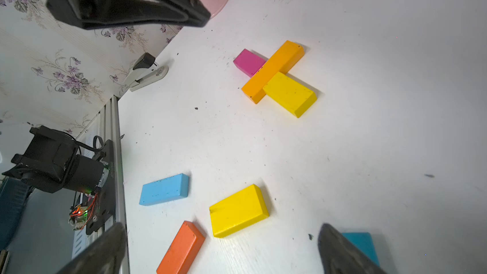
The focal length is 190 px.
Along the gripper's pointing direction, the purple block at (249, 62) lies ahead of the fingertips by 240 mm.
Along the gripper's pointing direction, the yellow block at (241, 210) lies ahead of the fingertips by 77 mm.
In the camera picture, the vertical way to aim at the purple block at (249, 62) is up.
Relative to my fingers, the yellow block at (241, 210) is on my right.
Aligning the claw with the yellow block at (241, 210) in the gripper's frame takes 24 mm to the right and 73 mm down.
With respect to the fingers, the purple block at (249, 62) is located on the right.
